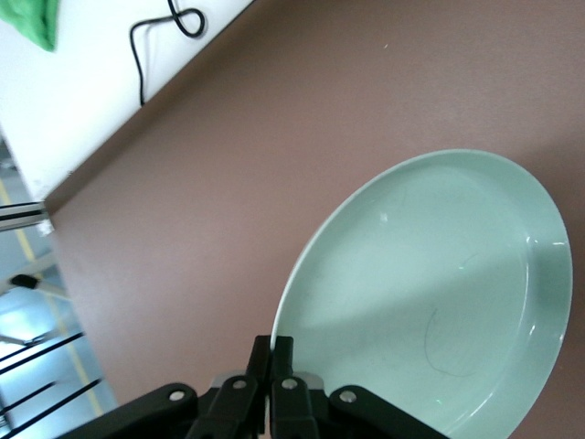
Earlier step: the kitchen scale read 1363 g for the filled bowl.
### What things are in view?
A pale green plate, a black gripper, a brown tabletop, a white surface, a black cable and a green item are in view.

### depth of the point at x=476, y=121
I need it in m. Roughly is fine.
0.32

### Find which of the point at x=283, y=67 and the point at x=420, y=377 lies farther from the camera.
point at x=283, y=67

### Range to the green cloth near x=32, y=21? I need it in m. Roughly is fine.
0.58

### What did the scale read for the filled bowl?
The scale read 1363 g.

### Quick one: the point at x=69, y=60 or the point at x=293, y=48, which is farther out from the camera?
point at x=69, y=60

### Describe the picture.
A black gripper is at the edge of a pale green plate on a brown table, with a white surface and a blue-grey floor off to the left.

